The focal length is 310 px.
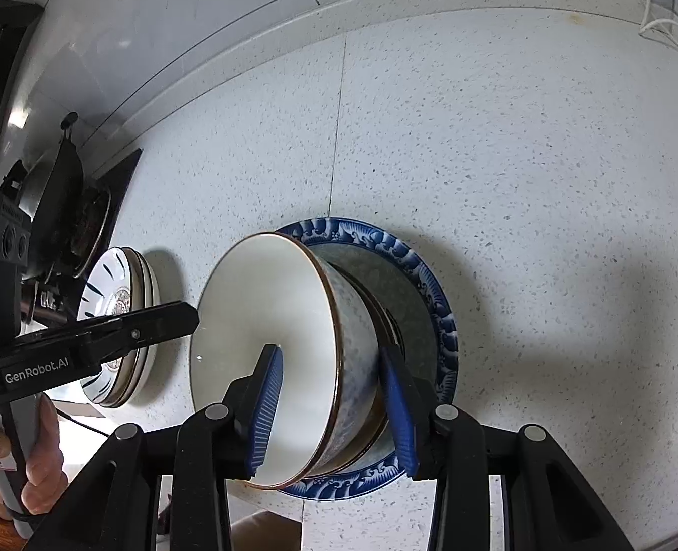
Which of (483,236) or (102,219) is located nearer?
(483,236)

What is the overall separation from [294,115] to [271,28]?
0.167 metres

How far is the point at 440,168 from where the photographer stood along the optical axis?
0.686 ft

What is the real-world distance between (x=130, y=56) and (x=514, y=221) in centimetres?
57.8

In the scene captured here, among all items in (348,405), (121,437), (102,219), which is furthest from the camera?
(102,219)

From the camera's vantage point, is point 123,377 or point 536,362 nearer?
point 536,362

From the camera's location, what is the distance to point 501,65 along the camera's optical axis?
0.210 m

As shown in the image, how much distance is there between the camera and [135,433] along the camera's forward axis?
60mm

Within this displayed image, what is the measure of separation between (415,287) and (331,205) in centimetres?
11.2

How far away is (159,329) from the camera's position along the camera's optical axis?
0.473 ft

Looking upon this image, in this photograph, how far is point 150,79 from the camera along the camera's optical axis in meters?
0.382

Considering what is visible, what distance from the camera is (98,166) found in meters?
0.607

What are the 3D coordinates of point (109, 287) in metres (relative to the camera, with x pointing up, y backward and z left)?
(-0.016, -0.323, 0.300)

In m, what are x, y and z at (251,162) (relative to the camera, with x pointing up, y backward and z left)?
(0.118, -0.298, 0.090)

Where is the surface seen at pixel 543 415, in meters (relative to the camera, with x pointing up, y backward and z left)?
(-0.081, -0.137, -0.120)

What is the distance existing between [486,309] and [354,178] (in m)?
0.141

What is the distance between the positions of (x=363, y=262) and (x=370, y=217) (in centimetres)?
5.5

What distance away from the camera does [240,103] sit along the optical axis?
1.158ft

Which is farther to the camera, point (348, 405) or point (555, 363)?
point (555, 363)

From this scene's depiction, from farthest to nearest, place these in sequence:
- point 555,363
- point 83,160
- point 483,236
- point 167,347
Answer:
point 83,160
point 167,347
point 483,236
point 555,363

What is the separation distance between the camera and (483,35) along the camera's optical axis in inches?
8.94

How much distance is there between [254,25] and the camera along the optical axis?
30.6 centimetres

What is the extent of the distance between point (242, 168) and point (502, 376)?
0.299 meters
